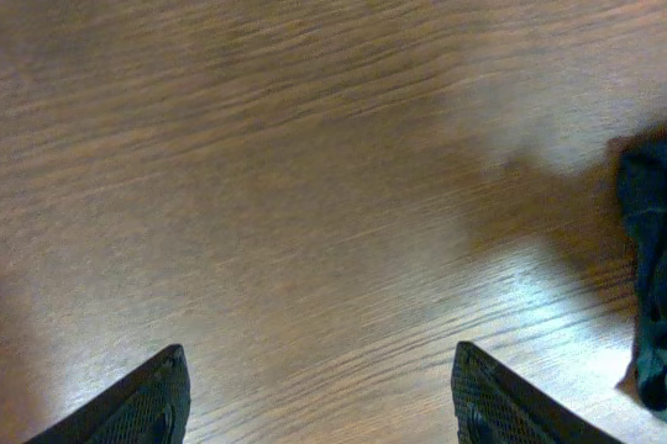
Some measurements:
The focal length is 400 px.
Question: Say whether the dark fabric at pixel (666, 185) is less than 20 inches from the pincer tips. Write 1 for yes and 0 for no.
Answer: 1

